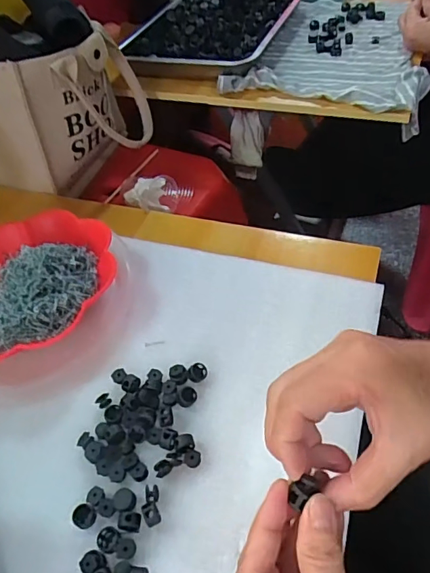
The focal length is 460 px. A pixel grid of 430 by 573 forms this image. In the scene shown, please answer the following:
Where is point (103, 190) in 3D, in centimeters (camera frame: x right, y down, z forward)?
(-18.7, -16.1, 77.4)

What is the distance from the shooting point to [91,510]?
15.34 inches

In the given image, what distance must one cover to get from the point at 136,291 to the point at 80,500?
22.8 cm

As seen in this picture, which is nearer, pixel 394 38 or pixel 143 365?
pixel 143 365

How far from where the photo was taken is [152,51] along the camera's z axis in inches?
30.46

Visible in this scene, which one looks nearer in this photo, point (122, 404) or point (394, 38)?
point (122, 404)

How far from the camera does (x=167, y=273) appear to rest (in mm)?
548

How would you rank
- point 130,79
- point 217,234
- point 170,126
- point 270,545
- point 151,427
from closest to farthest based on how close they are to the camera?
point 270,545 → point 151,427 → point 217,234 → point 130,79 → point 170,126

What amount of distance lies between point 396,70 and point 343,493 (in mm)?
659

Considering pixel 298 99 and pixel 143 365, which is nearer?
pixel 143 365

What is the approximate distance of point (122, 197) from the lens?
681 millimetres

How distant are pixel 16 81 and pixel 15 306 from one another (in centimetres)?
29.4

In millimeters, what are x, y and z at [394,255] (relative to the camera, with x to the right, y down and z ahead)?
(458, -80, 1156)

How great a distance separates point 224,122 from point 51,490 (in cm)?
98.4

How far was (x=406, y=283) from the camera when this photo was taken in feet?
3.519

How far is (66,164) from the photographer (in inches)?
27.38

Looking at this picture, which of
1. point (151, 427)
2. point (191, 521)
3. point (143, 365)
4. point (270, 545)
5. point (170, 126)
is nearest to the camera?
point (270, 545)

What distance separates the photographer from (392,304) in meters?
1.096

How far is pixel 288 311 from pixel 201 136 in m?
0.870

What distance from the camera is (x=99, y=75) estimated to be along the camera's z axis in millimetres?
655

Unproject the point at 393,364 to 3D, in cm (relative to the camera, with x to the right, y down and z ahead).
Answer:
(9.4, 4.1, 23.8)

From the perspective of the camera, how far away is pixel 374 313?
1.593ft

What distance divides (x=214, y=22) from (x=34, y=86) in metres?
0.329
